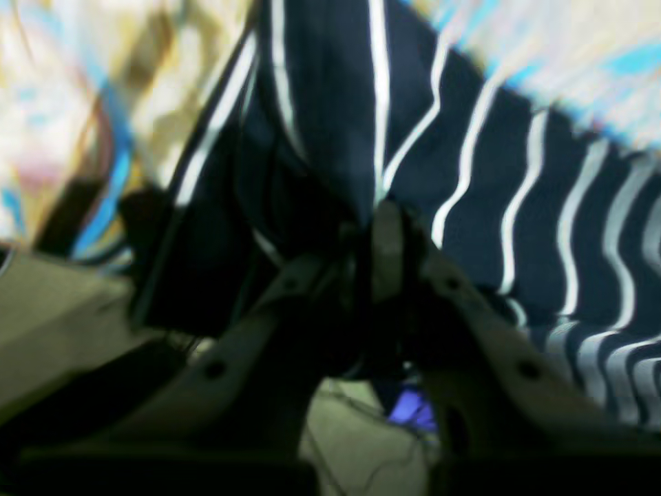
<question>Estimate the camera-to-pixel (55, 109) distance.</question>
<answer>11.5 centimeters.</answer>
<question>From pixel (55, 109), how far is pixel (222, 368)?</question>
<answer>9.4 centimeters.</answer>
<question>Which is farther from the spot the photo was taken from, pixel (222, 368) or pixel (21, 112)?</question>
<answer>Pixel (21, 112).</answer>
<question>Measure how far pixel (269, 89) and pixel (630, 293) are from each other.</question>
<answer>18.8 centimeters.</answer>
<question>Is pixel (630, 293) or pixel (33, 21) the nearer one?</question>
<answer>Pixel (33, 21).</answer>
